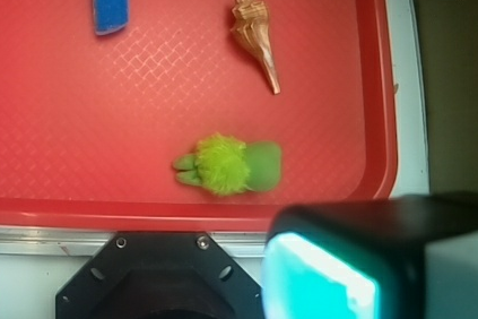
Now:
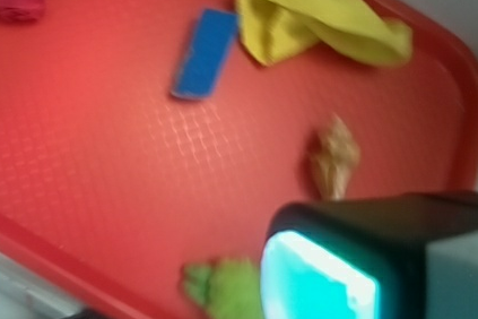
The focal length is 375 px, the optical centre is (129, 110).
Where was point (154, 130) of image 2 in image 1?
[98, 71]
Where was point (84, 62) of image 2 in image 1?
[14, 44]
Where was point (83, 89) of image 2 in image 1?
[24, 67]
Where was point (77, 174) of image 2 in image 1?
[54, 136]
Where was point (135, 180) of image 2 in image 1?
[102, 117]
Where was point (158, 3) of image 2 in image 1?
out of view
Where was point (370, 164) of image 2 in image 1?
[285, 13]
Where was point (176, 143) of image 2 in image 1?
[121, 71]
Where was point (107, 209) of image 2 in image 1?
[92, 151]
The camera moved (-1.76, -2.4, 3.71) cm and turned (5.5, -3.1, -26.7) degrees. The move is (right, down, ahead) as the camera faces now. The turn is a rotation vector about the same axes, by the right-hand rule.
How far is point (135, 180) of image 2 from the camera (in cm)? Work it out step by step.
In image 1: (102, 117)
Lens distortion: small
Without the rotation = (102, 117) rotated by (-5.5, 3.1, 26.7) degrees = (113, 144)
Disparity in y = 144 - 180 = -36 px
Pixels from centre = 144 - 110 = 34 px
Depth = (focal length * move down - pixels from centre * move ahead) / disparity = (375 * (-2.4) - 34 * 3.71) / (-36) = (-900 - 126.14) / (-36) = -1026.14 / (-36) = 28.5 cm
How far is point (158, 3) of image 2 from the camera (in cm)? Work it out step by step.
In image 1: out of view, so can't triangulate
Estimated depth ~ 30.7 cm
